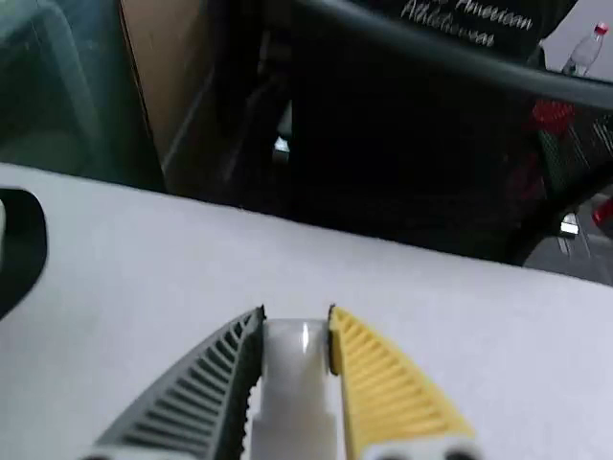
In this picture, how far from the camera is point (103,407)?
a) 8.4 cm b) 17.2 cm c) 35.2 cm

c

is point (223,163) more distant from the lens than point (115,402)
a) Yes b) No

a

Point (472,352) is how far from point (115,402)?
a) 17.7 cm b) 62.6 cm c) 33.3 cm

c

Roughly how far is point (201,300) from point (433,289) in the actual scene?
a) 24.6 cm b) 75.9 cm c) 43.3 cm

a

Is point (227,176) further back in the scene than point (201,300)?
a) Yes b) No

a

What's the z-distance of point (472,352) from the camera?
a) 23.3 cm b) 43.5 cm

b

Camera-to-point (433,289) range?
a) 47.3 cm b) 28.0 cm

a

